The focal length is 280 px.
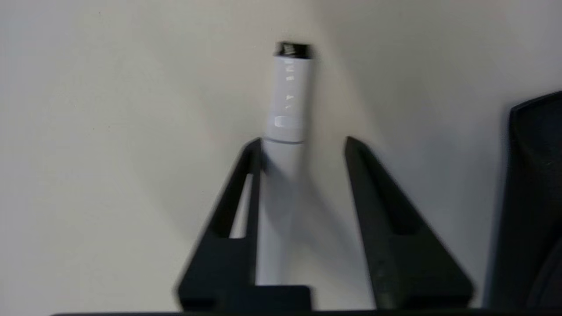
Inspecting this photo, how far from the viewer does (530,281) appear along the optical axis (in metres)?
0.136

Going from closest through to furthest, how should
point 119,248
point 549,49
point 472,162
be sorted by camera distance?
point 549,49, point 472,162, point 119,248

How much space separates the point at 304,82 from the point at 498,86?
7.2 cm

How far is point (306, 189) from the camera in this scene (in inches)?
5.29

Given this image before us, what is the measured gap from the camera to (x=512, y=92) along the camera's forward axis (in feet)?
0.341

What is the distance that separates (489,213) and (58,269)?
26.6cm

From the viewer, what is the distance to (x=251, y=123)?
0.409 ft

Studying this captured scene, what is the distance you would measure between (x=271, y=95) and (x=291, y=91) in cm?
1.0

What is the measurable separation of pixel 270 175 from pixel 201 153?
39 millimetres

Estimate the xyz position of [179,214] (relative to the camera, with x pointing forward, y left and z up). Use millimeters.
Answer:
(156, 58, -29)

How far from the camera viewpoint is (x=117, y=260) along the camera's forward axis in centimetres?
18.2

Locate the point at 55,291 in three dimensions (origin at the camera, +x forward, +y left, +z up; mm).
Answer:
(209, 171, -97)

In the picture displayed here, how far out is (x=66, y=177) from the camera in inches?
6.12

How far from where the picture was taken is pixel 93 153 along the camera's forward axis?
14.5cm

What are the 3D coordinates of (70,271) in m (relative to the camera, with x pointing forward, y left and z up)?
(0.196, 0.150, -0.077)

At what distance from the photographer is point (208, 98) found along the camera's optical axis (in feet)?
0.401

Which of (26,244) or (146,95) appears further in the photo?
(26,244)

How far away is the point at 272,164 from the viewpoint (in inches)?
4.69

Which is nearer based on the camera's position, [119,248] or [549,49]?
[549,49]

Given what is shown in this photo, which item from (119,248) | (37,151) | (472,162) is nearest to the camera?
(472,162)

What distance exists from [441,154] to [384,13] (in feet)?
0.201

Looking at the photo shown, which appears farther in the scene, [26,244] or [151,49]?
[26,244]

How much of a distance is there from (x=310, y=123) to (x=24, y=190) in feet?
0.567
